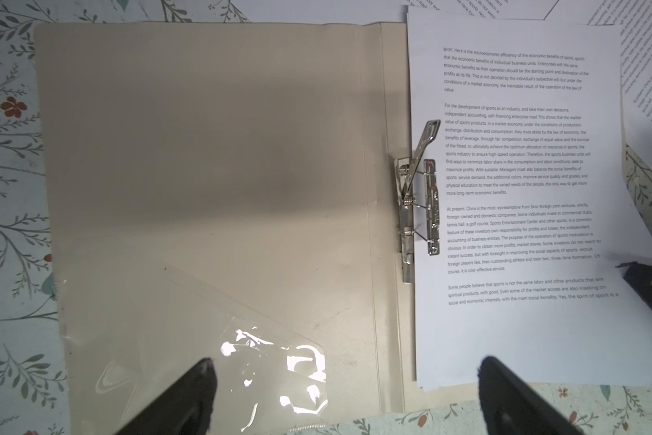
Compared with the left side of the image, does the right side show less or more of the tan folder?
less

Swiping on a touchscreen showing this image from the tan folder straight over to the shiny metal clip, would the swipe go left or right?
right

